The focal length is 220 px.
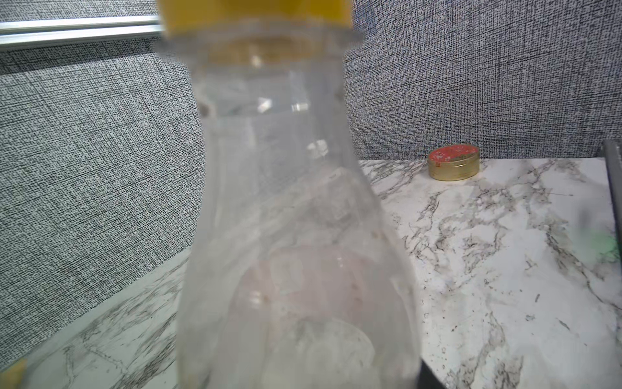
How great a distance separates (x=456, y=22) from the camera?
0.459 metres

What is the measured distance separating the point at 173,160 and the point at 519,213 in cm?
72.8

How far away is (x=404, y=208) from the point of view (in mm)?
423

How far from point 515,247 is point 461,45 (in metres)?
0.421

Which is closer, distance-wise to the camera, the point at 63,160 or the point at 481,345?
the point at 481,345

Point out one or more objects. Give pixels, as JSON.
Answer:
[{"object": "cap", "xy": [256, 16]}]

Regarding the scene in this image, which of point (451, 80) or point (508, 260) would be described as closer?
point (508, 260)

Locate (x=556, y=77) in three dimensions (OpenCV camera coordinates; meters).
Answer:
(0.444, -0.211, 0.405)

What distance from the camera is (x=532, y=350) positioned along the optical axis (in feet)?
0.609

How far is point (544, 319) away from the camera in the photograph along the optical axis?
20.3 centimetres

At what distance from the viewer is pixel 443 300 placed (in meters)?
0.246

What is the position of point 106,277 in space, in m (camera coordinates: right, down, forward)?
(-0.495, 0.173, 0.507)

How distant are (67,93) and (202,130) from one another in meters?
0.247

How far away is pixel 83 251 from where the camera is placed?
1.583 feet

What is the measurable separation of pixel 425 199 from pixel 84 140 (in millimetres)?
718

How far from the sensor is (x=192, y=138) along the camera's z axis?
58.7cm

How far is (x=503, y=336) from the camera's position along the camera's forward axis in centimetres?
20.1
